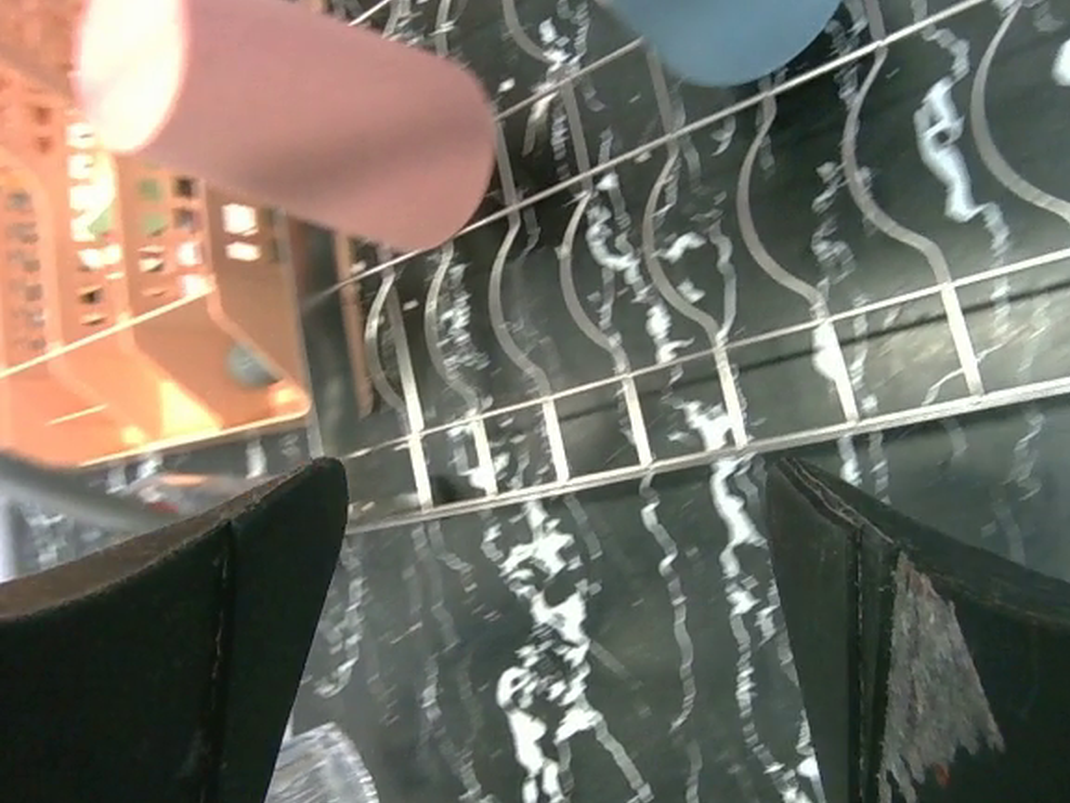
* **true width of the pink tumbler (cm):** 6.9
